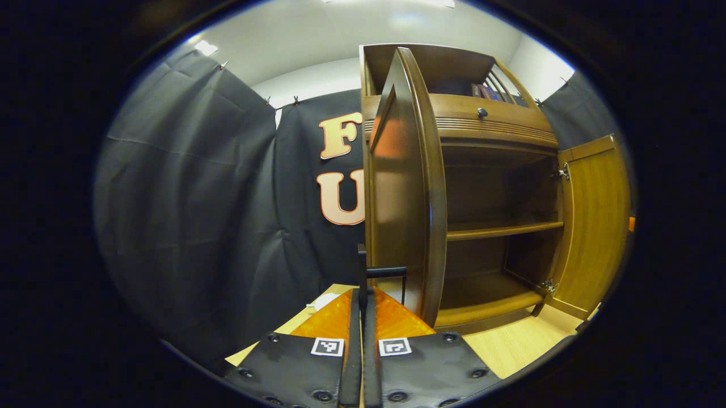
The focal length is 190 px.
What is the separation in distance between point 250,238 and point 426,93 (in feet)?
3.398

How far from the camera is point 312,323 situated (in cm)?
8.0

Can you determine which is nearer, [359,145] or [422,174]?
[422,174]

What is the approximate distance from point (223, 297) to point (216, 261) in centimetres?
23.4

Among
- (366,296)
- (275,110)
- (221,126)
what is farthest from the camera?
(275,110)

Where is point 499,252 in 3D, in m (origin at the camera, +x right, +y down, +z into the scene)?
(0.614, 0.239, 0.614)

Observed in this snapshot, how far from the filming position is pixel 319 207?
1.045m

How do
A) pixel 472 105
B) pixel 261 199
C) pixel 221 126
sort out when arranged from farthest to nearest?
pixel 261 199, pixel 221 126, pixel 472 105

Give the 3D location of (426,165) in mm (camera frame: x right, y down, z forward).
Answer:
(44, -31, 117)

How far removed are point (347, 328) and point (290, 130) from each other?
1.269 metres

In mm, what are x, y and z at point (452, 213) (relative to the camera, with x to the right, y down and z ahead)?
(370, 38, 681)

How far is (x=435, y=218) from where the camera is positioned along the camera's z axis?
0.369ft

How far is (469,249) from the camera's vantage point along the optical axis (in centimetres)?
65.9

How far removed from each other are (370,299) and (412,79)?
0.681ft

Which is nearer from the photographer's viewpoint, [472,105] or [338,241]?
[472,105]

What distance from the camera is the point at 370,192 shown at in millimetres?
380

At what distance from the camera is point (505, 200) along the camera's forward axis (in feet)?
1.975

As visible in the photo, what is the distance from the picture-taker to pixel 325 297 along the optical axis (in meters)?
0.579

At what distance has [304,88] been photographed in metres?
1.133

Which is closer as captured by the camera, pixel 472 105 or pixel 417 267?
pixel 417 267

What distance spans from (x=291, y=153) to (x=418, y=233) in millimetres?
1123

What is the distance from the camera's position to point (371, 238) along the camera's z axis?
1.226ft

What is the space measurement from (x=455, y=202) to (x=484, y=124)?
0.414 metres
